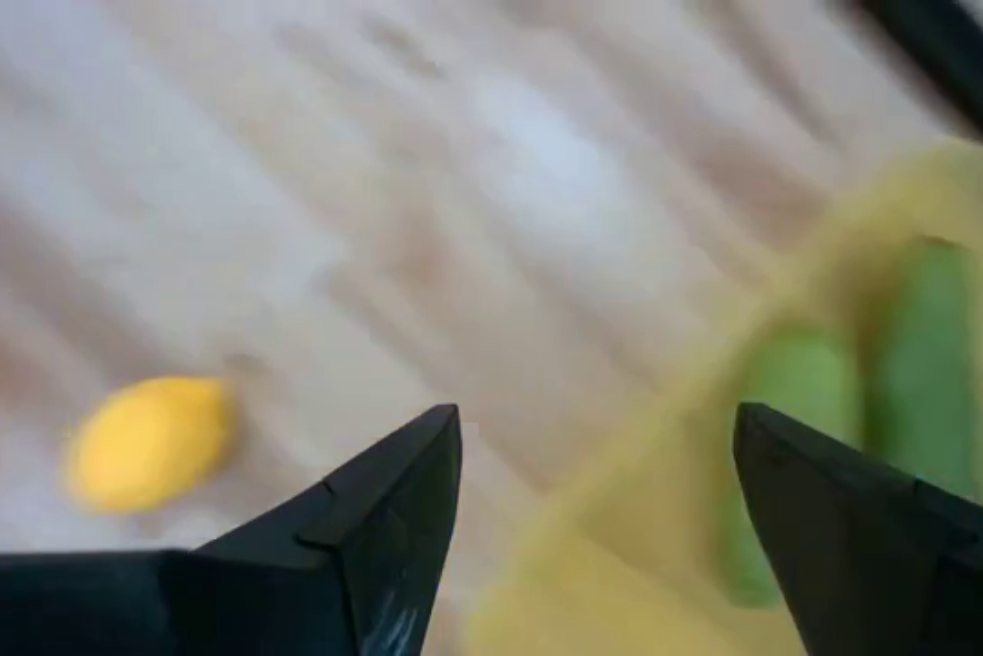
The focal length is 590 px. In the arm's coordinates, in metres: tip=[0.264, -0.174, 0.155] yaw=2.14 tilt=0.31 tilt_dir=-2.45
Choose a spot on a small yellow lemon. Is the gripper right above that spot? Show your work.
Small yellow lemon: pixel (146, 447)
Spot straight below the gripper: (581, 352)
Offset right in the image: about -0.177 m
Offset up in the image: about -0.036 m
Image right, in the arm's axes = (cos(yaw), sin(yaw)) = (cos(2.14), sin(2.14)) = (-0.539, 0.842)
Image up, in the arm's axes = (-sin(yaw), cos(yaw)) = (-0.842, -0.539)
Move = offset right * image right + offset up * image up = -0.177 * (-0.539, 0.842) + (-0.036) * (-0.842, -0.539) = (0.126, -0.130) m
Target = tip + move = (0.264, -0.174) + (0.126, -0.130) = (0.390, -0.304) m
Length of the move = sqrt(0.126^2 + (-0.130)^2) = 0.181 m
Lined up (within 0.02 m)? 0.181 >= 0.02, so no
